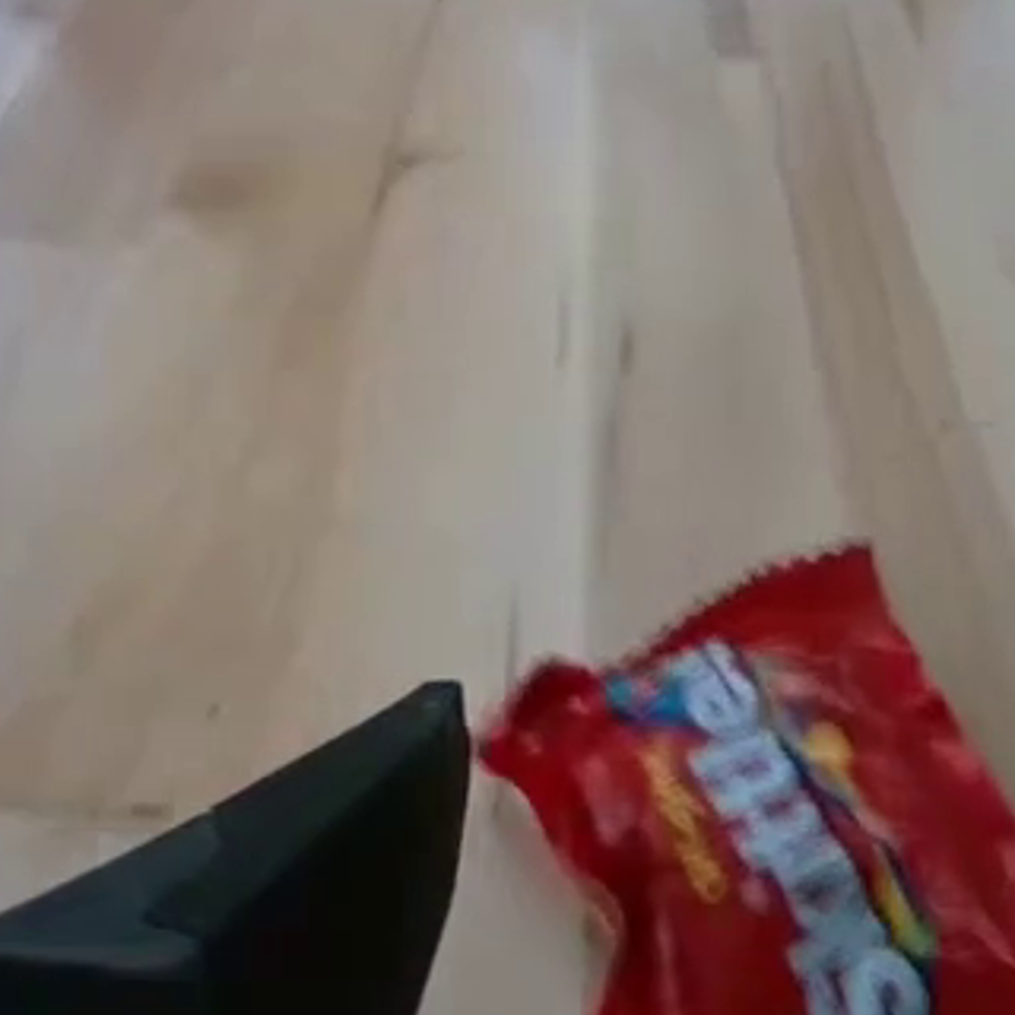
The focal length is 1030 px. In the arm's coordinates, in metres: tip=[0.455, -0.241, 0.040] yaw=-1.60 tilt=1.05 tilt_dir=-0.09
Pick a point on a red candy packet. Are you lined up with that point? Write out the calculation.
Red candy packet: pixel (857, 962)
Going straight down, the gripper lands at: (733, 809)
Offset right in the image: about 0.015 m
Offset up in the image: about -0.016 m
Image right, in the arm's axes = (cos(yaw), sin(yaw)) = (cos(-1.60), sin(-1.60)) = (-0.029, -1.000)
Image up, in the arm's axes = (-sin(yaw), cos(yaw)) = (1.000, -0.029)
Move = offset right * image right + offset up * image up = 0.015 * (-0.029, -1.000) + (-0.016) * (1.000, -0.029) = (-0.016, -0.015) m
New position = tip + move = (0.455, -0.241) + (-0.016, -0.015) = (0.439, -0.256) m
Length of the move = sqrt((-0.016)^2 + (-0.015)^2) = 0.022 m
Lined up (within 0.02 m)? 0.022 >= 0.02, so no
